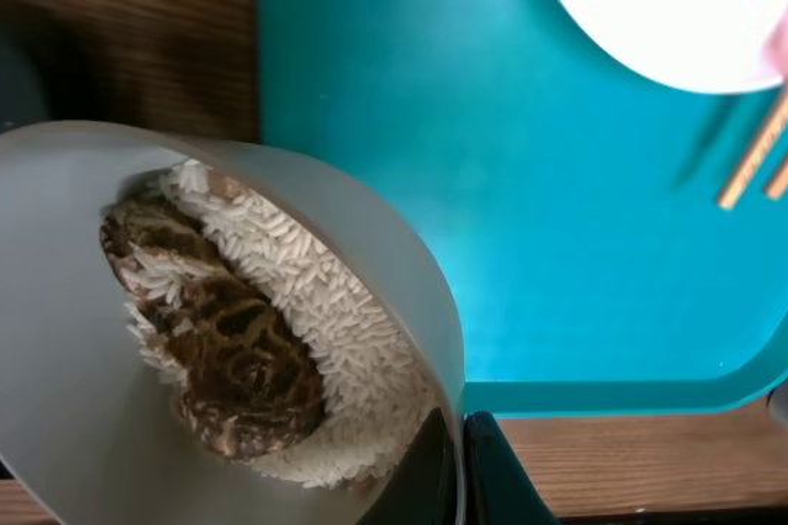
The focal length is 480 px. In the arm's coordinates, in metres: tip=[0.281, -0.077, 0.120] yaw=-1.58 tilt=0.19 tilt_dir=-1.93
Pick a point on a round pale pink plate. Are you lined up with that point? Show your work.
Round pale pink plate: at (711, 45)
Going straight down, the gripper lands at: (406, 197)
Error right in the picture ~ 0.117 m
Error up in the picture ~ 0.061 m
Picture right, in the arm's axes = (cos(yaw), sin(yaw)) = (cos(-1.58), sin(-1.58)) = (-0.009, -1.000)
Picture up, in the arm's axes = (-sin(yaw), cos(yaw)) = (1.000, -0.009)
Move = error right * picture right + error up * picture up = 0.117 * (-0.009, -1.000) + 0.061 * (1.000, -0.009) = (0.060, -0.118) m
Goal = tip + move = (0.281, -0.077) + (0.060, -0.118) = (0.341, -0.195) m
Length of the move = sqrt(0.060**2 + (-0.118)**2) = 0.132 m
Lined up (within 0.02 m)? 0.132 >= 0.02, so no
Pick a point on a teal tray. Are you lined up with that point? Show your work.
Teal tray: at (650, 301)
Going straight down, the gripper lands at: (406, 197)
Error right in the picture ~ 0.129 m
Error up in the picture ~ -0.067 m
Picture right, in the arm's axes = (cos(yaw), sin(yaw)) = (cos(-1.58), sin(-1.58)) = (-0.009, -1.000)
Picture up, in the arm's axes = (-sin(yaw), cos(yaw)) = (1.000, -0.009)
Move = error right * picture right + error up * picture up = 0.129 * (-0.009, -1.000) + (-0.067) * (1.000, -0.009) = (-0.068, -0.128) m
Goal = tip + move = (0.281, -0.077) + (-0.068, -0.128) = (0.213, -0.205) m
Length of the move = sqrt((-0.068)**2 + (-0.128)**2) = 0.145 m
Lined up (within 0.02 m)? 0.145 >= 0.02, so no
